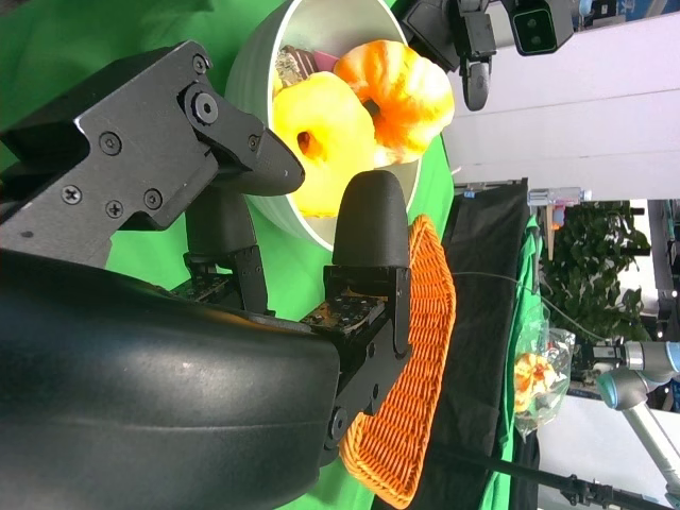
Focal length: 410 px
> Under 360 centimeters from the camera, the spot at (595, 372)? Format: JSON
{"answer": true}
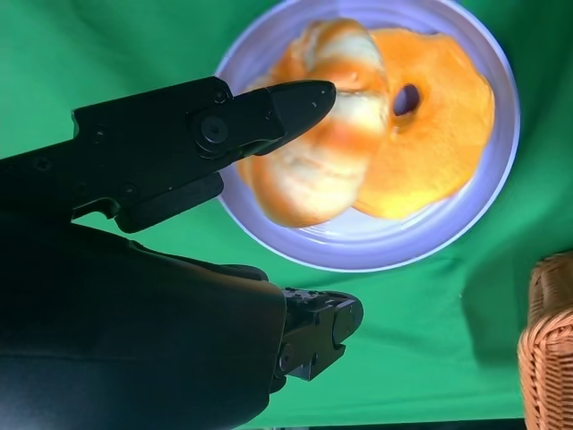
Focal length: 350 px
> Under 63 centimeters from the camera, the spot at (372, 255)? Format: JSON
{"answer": true}
